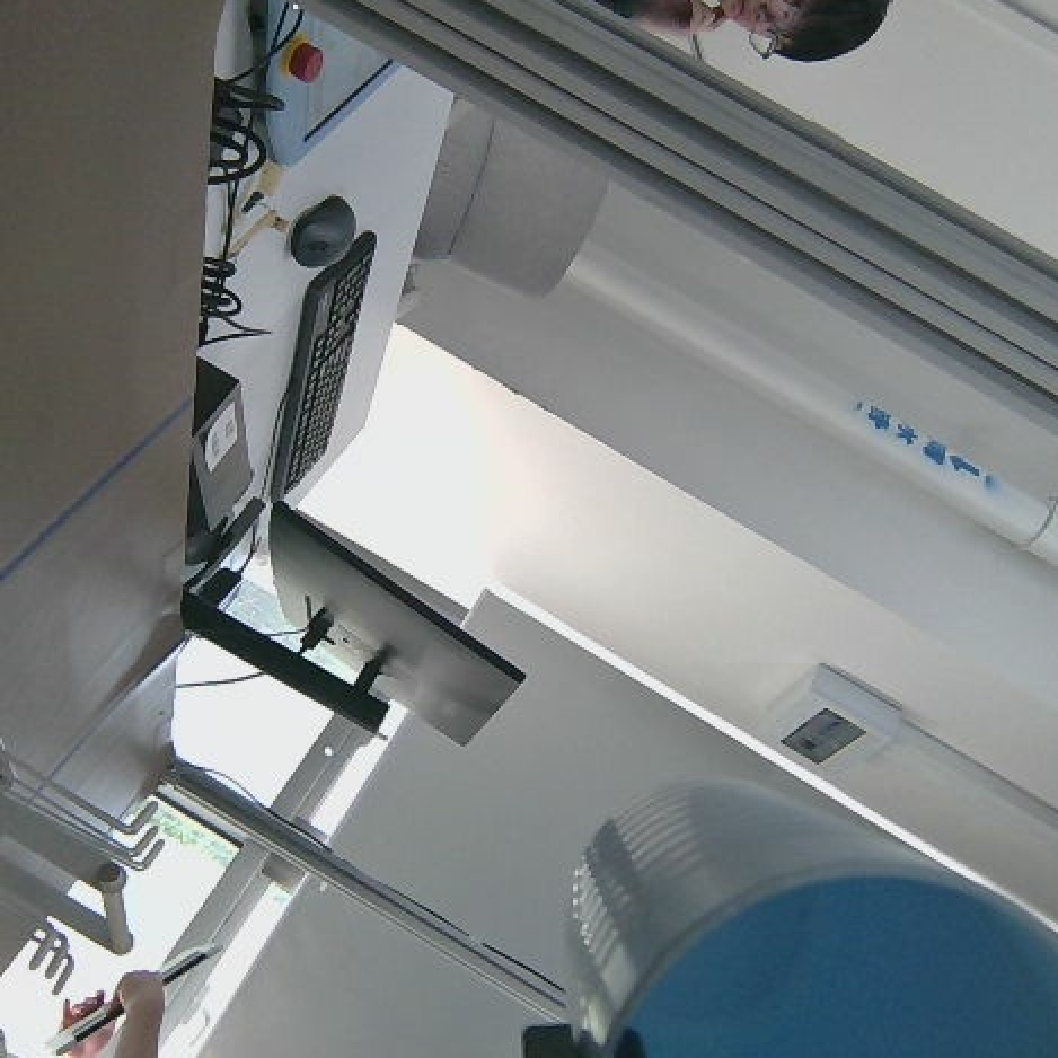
Can you estimate how wide the mouse actually is?
Options: 16 centimetres | 8 centimetres | 4 centimetres | 2 centimetres
8 centimetres
Camera-to-mouse range?
Options: 68 centimetres | 179 centimetres | 111 centimetres
111 centimetres
